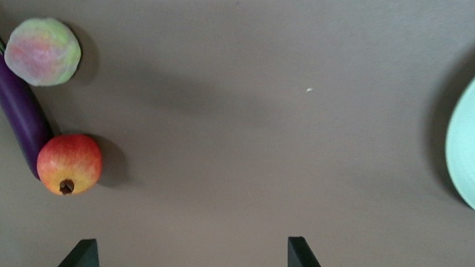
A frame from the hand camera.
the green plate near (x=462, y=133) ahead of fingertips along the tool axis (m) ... 0.151
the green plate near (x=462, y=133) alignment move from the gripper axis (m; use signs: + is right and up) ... (0.255, 0.036)
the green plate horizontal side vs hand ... right
